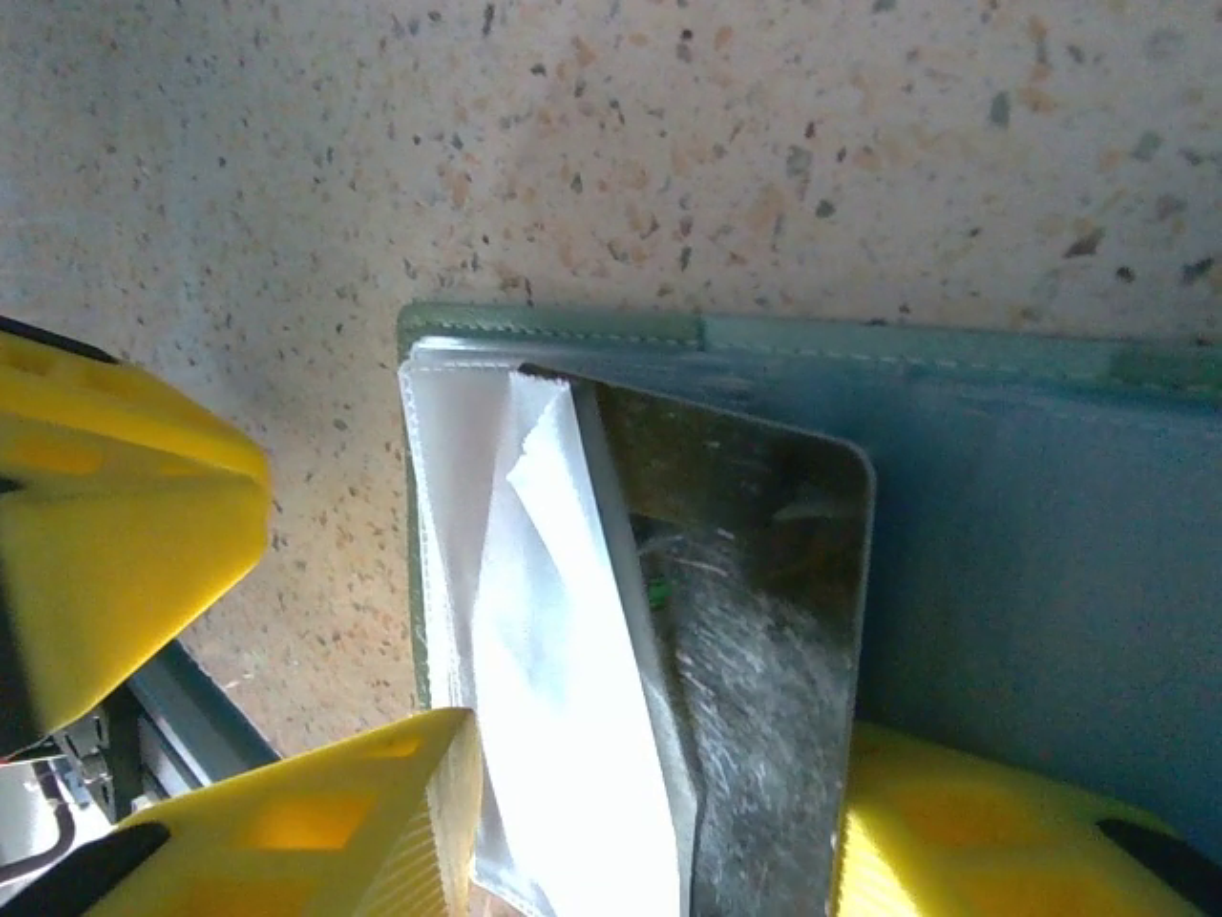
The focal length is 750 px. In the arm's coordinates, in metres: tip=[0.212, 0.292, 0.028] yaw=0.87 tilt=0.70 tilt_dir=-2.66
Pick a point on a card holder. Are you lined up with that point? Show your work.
Card holder: pixel (1032, 478)
Spot straight below the gripper: (643, 729)
Offset right in the picture ≈ 0.039 m
Offset up in the picture ≈ 0.036 m
Picture right, in the arm's axes = (cos(yaw), sin(yaw)) = (cos(0.87), sin(0.87)) = (0.645, 0.764)
Picture up, in the arm's axes = (-sin(yaw), cos(yaw)) = (-0.764, 0.645)
Move = offset right × picture right + offset up × picture up = 0.039 × (0.645, 0.764) + 0.036 × (-0.764, 0.645) = (-0.002, 0.053) m
Target = tip + move = (0.212, 0.292) + (-0.002, 0.053) = (0.210, 0.345) m
Length of the move = √((-0.002)² + 0.053²) = 0.053 m
Lined up (within 0.02 m)? 0.053 ≥ 0.02, so no
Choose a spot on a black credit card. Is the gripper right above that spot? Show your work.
Black credit card: pixel (745, 574)
Spot straight below the gripper: (643, 729)
Offset right in the picture ≈ 0.015 m
Offset up in the picture ≈ 0.024 m
Picture right, in the arm's axes = (cos(yaw), sin(yaw)) = (cos(0.87), sin(0.87)) = (0.645, 0.764)
Picture up, in the arm's axes = (-sin(yaw), cos(yaw)) = (-0.764, 0.645)
Move = offset right × picture right + offset up × picture up = 0.015 × (0.645, 0.764) + 0.024 × (-0.764, 0.645) = (-0.009, 0.027) m
Target = tip + move = (0.212, 0.292) + (-0.009, 0.027) = (0.203, 0.319) m
Length of the move = √((-0.009)² + 0.027²) = 0.028 m
Lined up (within 0.02 m)? 0.028 ≥ 0.02, so no
